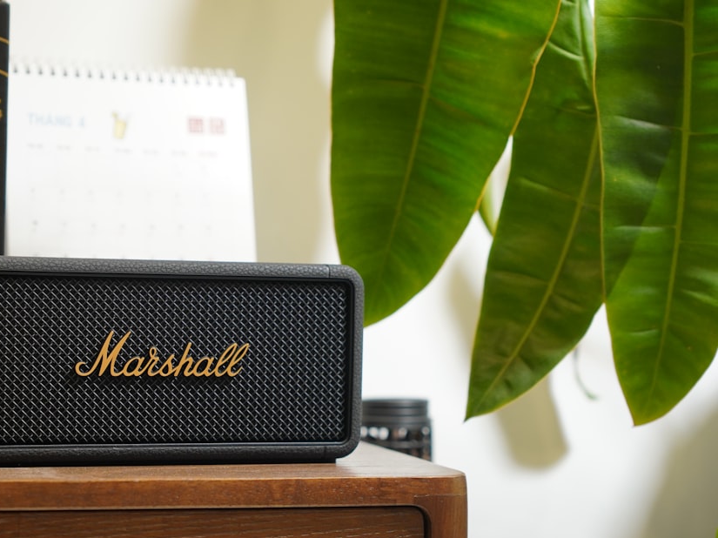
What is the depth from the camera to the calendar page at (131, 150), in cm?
120.8
